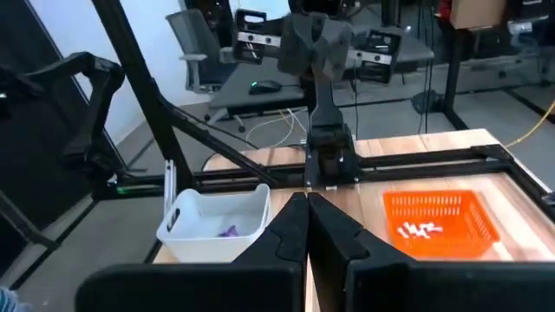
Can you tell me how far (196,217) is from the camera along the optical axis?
605mm

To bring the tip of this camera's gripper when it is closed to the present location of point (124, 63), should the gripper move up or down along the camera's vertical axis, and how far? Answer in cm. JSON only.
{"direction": "up", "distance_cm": 19.4}

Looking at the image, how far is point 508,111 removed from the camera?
2.312m

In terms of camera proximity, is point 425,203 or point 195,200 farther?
point 195,200

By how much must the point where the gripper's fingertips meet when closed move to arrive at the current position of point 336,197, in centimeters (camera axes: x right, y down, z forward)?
(10.6, 7.2, 50.4)

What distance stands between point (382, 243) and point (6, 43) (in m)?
2.416

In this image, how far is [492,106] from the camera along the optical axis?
243.4 centimetres

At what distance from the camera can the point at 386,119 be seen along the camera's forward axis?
2.520 meters

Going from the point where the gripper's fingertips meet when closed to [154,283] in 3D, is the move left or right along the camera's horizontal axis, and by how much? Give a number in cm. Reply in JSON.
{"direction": "left", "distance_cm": 2.6}

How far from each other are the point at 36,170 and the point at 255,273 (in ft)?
8.146

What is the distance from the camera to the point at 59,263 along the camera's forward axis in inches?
67.33

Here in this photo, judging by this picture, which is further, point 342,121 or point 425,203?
point 342,121

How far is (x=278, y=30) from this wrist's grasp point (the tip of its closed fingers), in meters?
0.256

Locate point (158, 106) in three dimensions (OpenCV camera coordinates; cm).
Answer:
(-25.8, -10.3, 58.0)

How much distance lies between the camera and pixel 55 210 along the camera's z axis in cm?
200.7

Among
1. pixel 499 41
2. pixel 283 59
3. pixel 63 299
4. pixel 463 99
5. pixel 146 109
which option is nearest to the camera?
pixel 283 59

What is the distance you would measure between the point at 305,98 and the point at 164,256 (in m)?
0.677

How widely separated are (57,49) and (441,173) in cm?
248.5

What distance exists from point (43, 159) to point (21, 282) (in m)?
0.784

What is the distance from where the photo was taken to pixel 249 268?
0.035 m

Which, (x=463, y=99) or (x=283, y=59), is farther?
(x=463, y=99)

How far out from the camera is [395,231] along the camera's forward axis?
1.605 feet

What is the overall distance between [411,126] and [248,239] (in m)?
2.241

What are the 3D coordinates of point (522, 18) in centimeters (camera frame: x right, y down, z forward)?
(145.6, -83.4, 169.2)

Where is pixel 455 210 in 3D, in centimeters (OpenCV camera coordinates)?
(31.2, 9.8, 50.3)

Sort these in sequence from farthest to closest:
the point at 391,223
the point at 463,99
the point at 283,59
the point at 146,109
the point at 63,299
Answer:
the point at 463,99 > the point at 63,299 > the point at 146,109 > the point at 391,223 > the point at 283,59

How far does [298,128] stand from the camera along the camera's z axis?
2646 millimetres
